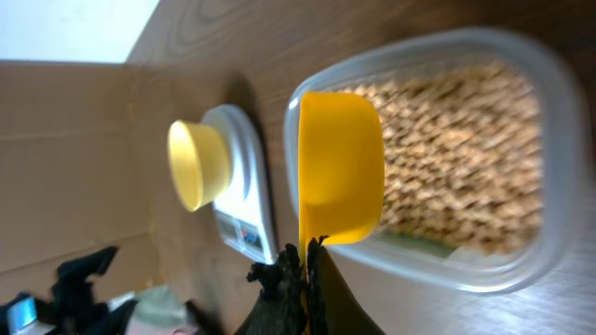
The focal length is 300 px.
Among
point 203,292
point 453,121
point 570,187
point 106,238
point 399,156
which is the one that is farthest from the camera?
point 106,238

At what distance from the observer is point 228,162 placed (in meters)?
0.385

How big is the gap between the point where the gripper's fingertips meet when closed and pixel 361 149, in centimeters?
4.9

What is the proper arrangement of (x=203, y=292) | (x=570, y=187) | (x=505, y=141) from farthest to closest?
(x=203, y=292)
(x=505, y=141)
(x=570, y=187)

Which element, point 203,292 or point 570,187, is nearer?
point 570,187

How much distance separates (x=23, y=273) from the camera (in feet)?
2.987

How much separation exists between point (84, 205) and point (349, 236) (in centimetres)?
114.5

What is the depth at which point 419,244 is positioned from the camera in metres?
0.171

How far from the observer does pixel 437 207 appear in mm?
167

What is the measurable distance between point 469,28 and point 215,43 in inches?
14.52

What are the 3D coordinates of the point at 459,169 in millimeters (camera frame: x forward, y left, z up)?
(157, -86, -2)

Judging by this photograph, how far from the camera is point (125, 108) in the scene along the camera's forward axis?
1.055 m

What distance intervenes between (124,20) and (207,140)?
1.827 feet

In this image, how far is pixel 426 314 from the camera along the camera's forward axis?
239 mm

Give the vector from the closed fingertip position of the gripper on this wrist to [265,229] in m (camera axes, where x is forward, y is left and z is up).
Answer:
(0.298, 0.038, -0.048)

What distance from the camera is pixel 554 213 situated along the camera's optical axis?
11.2 cm

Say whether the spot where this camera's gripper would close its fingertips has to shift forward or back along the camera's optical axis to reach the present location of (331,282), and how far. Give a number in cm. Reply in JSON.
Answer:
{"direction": "back", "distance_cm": 2.5}

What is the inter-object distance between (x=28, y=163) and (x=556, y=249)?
1.203 m

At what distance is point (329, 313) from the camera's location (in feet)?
0.198

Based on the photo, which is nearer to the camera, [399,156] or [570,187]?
[570,187]

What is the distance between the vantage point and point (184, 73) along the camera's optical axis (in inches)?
23.00

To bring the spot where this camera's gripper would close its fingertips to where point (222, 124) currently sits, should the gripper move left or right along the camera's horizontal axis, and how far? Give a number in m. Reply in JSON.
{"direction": "left", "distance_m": 0.094}

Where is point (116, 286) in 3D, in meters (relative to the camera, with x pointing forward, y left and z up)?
(1.065, 0.634, -0.429)

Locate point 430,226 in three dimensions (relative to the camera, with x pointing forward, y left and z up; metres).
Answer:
(0.170, -0.077, -0.034)

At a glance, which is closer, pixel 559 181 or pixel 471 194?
pixel 559 181

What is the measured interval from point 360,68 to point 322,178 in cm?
9.4

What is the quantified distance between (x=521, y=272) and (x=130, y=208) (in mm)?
1178
